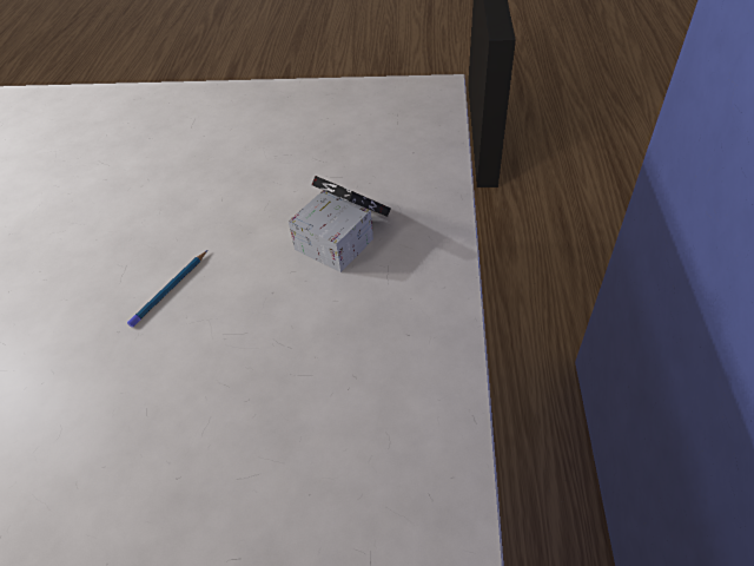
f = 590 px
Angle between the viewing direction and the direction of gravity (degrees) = 42
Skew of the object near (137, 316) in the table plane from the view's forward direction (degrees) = 34
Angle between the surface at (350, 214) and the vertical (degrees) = 90
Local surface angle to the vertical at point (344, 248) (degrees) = 0
